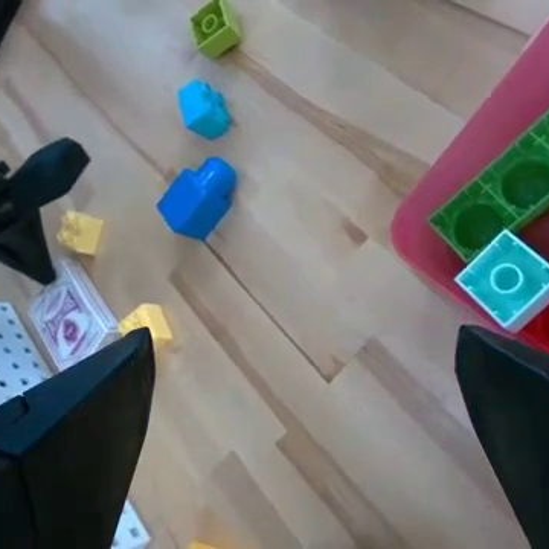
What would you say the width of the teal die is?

Approximately 0.035 m.

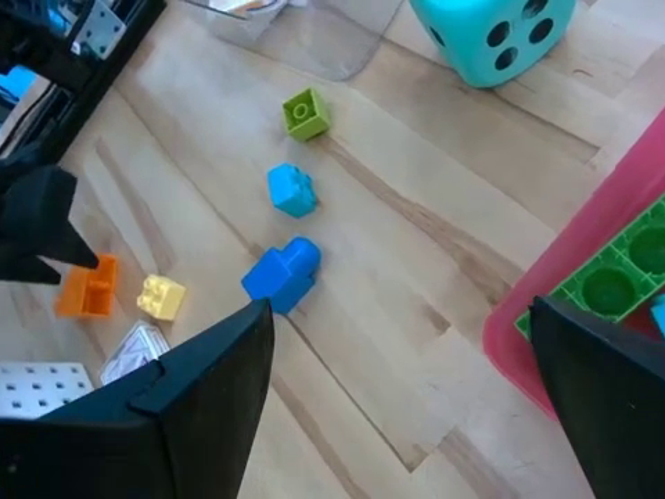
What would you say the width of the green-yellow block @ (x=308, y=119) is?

Approximately 0.037 m.

